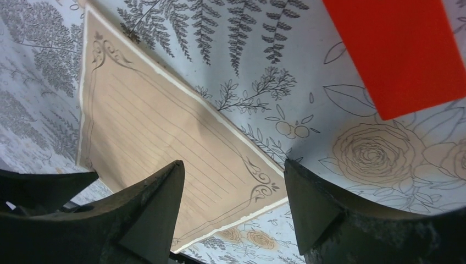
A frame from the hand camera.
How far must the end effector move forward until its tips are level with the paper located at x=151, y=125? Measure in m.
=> 0.05 metres
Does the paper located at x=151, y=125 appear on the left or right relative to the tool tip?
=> left
